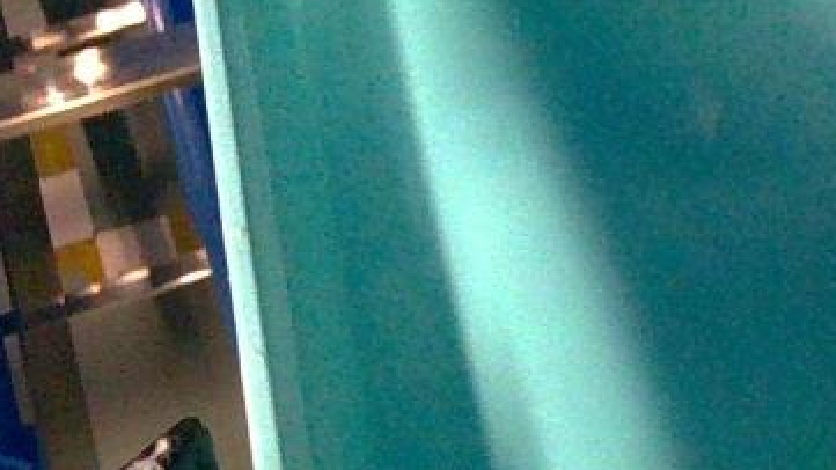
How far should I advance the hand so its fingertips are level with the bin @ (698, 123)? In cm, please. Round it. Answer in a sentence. Only counting the approach direction, the bin @ (698, 123) is forward of the fingertip plane by 18 centimeters.
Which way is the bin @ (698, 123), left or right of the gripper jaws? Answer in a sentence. With respect to the fingers, the bin @ (698, 123) is located on the right.
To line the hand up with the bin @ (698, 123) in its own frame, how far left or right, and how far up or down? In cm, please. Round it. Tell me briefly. It's 4 centimeters right and 4 centimeters down.
